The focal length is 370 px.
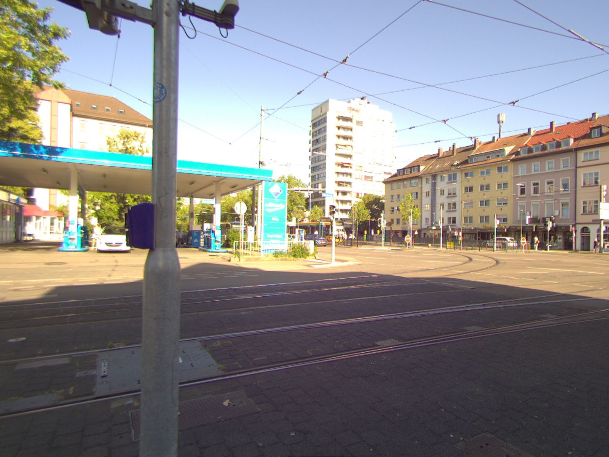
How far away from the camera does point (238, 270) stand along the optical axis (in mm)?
14105

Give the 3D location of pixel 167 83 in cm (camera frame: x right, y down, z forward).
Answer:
(-60, -62, 170)

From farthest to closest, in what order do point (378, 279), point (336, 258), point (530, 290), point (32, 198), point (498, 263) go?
point (32, 198) > point (336, 258) > point (498, 263) > point (378, 279) > point (530, 290)

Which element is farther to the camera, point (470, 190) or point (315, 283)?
point (470, 190)

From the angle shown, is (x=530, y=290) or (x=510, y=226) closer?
(x=530, y=290)

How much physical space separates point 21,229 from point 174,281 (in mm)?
37945

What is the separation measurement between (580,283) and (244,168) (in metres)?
18.4

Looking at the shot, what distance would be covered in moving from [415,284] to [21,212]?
43.0m

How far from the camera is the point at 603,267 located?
50.0 feet

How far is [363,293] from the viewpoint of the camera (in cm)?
837

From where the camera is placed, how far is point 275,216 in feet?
65.8

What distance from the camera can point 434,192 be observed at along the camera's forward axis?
7652cm

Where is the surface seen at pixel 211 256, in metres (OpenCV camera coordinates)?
(-4.75, 1.37, 19.52)

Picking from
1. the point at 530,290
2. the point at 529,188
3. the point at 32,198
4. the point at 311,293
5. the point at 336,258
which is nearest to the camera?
the point at 311,293

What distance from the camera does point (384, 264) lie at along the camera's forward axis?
16.2m

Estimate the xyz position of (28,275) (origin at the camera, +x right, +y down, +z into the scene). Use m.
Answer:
(-8.64, 1.44, 12.29)

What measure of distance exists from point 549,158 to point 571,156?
3.30 meters

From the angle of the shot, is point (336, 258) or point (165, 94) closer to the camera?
point (165, 94)

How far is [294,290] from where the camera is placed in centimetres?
857

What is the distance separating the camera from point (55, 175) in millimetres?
26472

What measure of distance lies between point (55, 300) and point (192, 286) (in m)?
2.72

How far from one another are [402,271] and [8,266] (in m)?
13.9

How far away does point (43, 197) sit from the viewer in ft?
163
